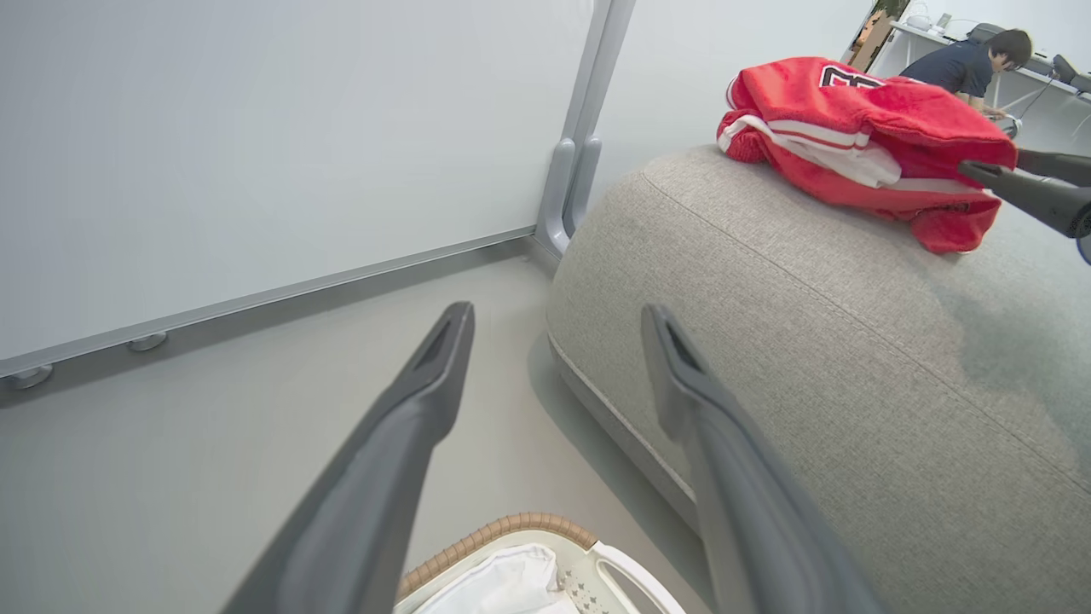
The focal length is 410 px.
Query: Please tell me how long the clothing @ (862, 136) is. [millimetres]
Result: I make the clothing @ (862, 136) about 236 millimetres.
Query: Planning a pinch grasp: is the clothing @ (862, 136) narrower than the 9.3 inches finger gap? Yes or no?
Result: Yes
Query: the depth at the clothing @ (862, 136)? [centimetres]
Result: About 30.3 centimetres from the camera.
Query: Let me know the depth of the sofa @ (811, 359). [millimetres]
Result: Estimated at 296 millimetres.
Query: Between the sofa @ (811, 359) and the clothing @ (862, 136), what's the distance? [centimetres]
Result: It comes to 17.4 centimetres.
